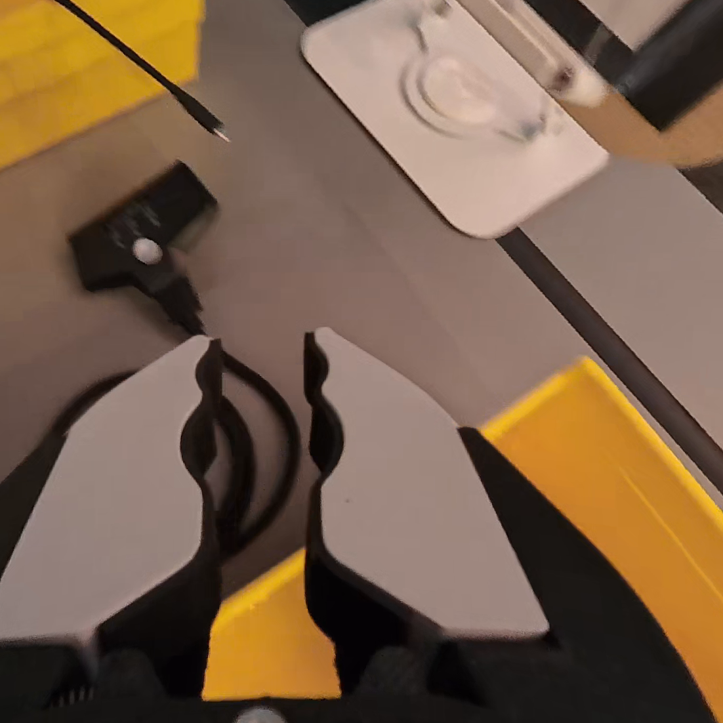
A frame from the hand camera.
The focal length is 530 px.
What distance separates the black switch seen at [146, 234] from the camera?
About 30.1 cm.
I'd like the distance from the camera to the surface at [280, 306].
About 35.3 cm.
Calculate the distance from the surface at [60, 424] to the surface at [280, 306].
About 15.7 cm.
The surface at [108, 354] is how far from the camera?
About 31.0 cm.
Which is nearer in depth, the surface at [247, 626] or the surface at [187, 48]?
The surface at [247, 626].
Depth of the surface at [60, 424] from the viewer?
About 28.6 cm.
